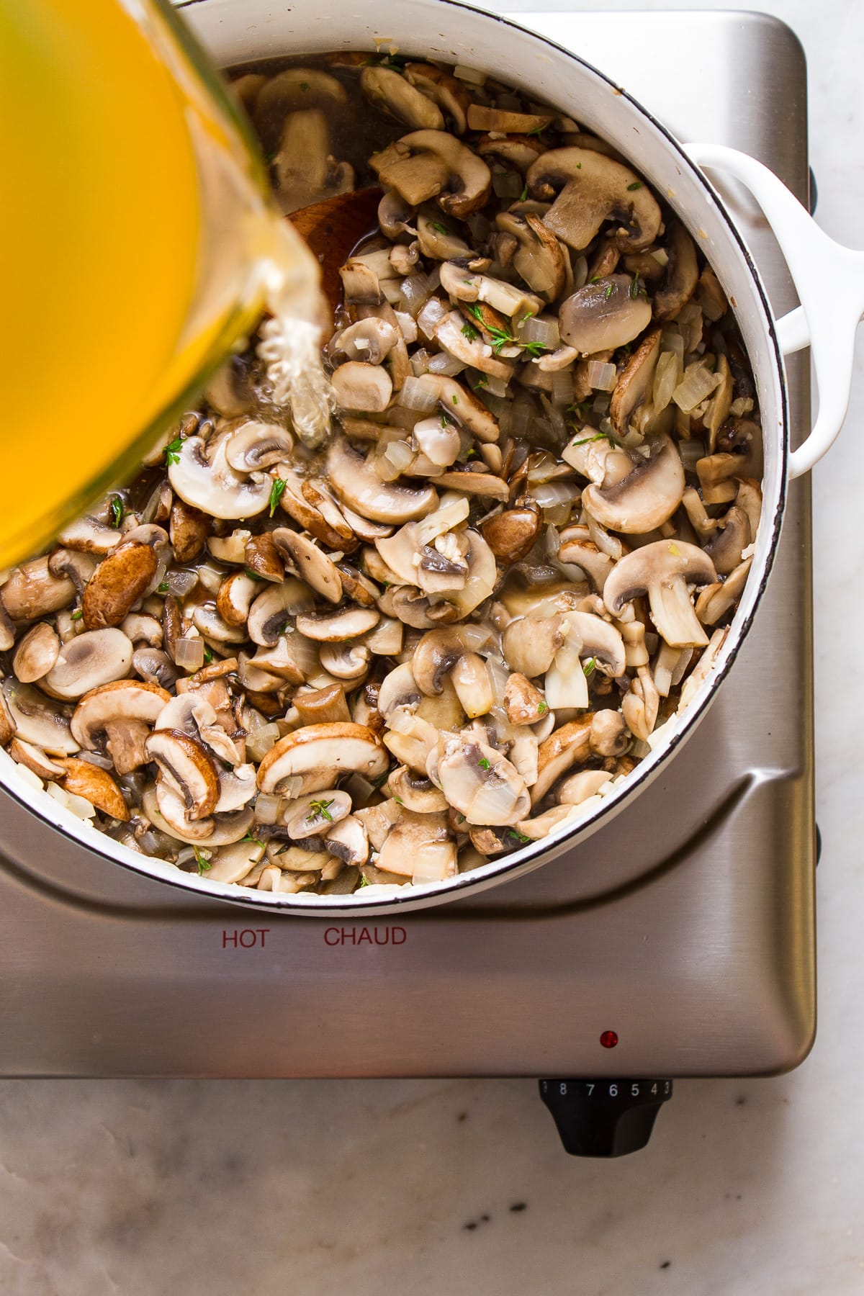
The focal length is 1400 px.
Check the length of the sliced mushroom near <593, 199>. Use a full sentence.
Physically, the sliced mushroom near <593, 199> is about 4.4 cm in length.
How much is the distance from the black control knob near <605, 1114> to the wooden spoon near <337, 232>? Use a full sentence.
distance from the black control knob near <605, 1114> to the wooden spoon near <337, 232> is roughly 30.4 cm
